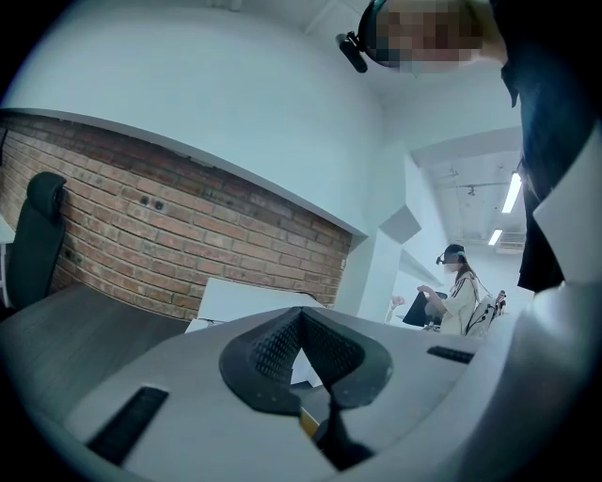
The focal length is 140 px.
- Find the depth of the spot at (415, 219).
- Roughly 788mm.
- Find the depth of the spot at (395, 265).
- Roughly 939mm.
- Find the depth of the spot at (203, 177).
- Roughly 501mm.
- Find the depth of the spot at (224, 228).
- Roughly 560mm.
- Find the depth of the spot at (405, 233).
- Roughly 898mm.
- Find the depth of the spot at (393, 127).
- Roughly 969mm.
